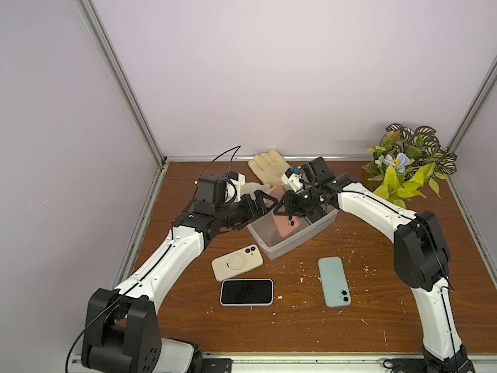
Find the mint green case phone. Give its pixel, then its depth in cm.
(335, 281), 90.4 cm
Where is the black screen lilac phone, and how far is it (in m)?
(234, 293), 0.891 m
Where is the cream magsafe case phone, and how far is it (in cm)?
(230, 266), 93.2 cm
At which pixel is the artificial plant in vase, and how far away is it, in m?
(405, 162), 0.843 m
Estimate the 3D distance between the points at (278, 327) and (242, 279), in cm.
18.2
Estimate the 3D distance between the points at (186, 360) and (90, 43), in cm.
87.6
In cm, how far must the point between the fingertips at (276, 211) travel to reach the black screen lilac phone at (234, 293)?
27.1
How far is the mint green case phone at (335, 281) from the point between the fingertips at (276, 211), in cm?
27.3
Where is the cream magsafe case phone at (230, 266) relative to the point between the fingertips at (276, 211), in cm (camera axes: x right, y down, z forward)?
-14.3, 16.9, 0.6
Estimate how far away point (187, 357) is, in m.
0.635
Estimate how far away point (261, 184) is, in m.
1.140
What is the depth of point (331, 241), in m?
0.995
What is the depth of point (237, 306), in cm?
85.4
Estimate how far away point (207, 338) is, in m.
0.837
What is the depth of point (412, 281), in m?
0.570
